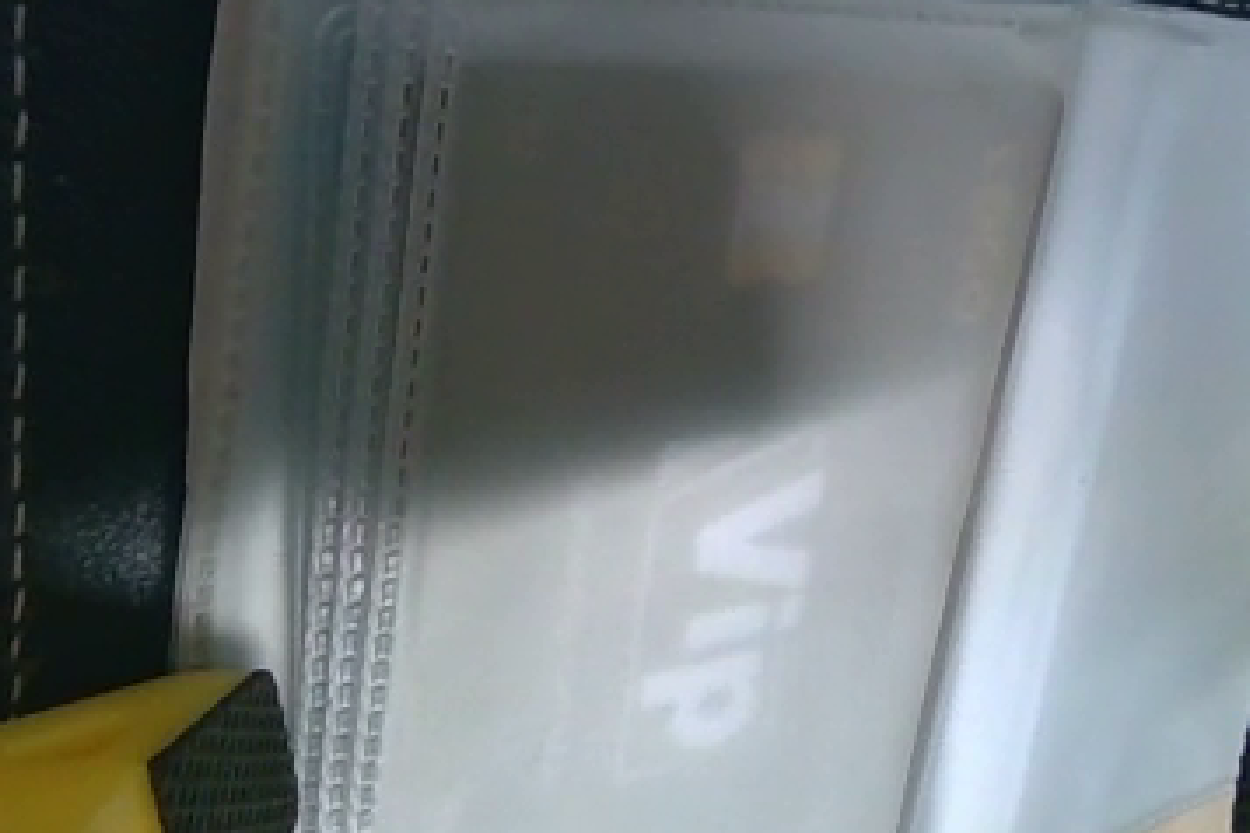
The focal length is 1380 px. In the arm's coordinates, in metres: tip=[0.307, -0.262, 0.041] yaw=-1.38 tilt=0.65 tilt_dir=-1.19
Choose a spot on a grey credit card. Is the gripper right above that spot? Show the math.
Grey credit card: at (709, 411)
Going straight down, the gripper lands at: (638, 633)
Error right in the image ≈ 0.006 m
Error up in the image ≈ 0.017 m
Image right, in the arm's axes = (cos(yaw), sin(yaw)) = (cos(-1.38), sin(-1.38)) = (0.190, -0.982)
Image up, in the arm's axes = (-sin(yaw), cos(yaw)) = (0.982, 0.190)
Move = error right × image right + error up × image up = 0.006 × (0.190, -0.982) + 0.017 × (0.982, 0.190) = (0.018, -0.003) m
Goal = tip + move = (0.307, -0.262) + (0.018, -0.003) = (0.325, -0.265) m
Distance to move = √(0.018² + (-0.003)²) = 0.018 m
Lined up (within 0.02 m)? 0.018 < 0.02, so yes
